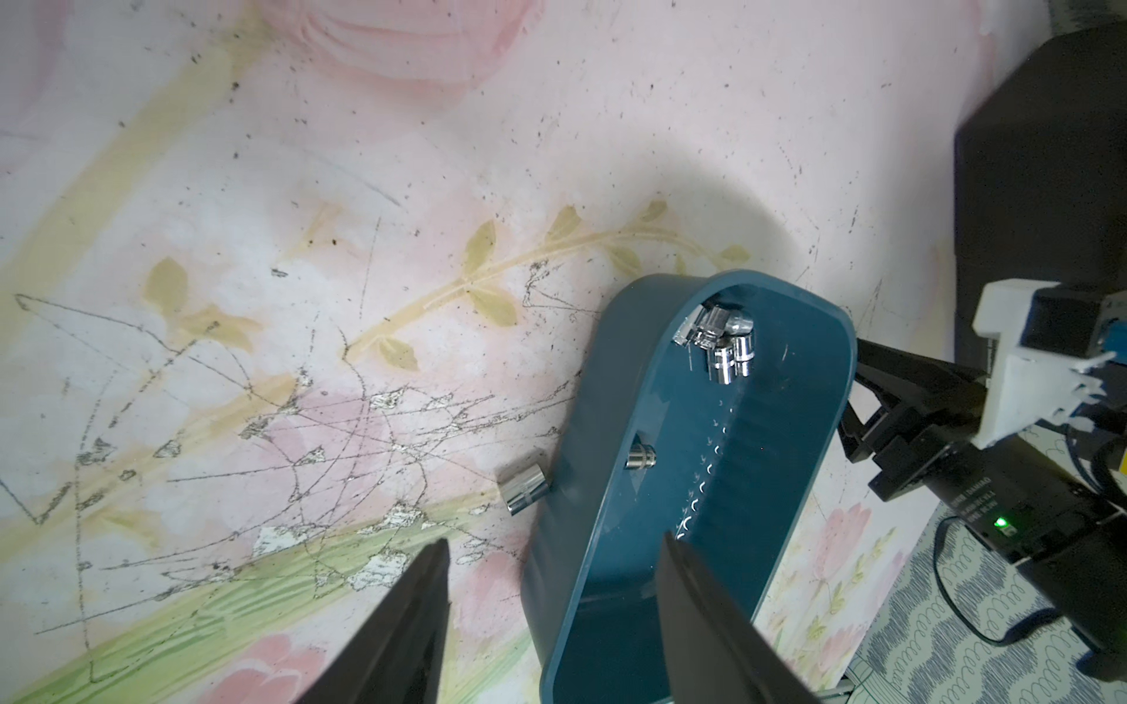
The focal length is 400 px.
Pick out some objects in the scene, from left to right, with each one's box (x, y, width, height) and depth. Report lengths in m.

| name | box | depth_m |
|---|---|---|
| silver metal socket | [499, 464, 51, 51] | 0.221 |
| blue plastic bin | [521, 271, 335, 433] | 0.274 |
| silver metal socket | [625, 444, 32, 25] | 0.266 |
| silver metal socket | [690, 306, 40, 44] | 0.243 |
| silver metal socket | [708, 339, 27, 46] | 0.264 |
| silver metal socket | [724, 311, 30, 25] | 0.256 |
| silver metal socket | [728, 334, 26, 43] | 0.263 |

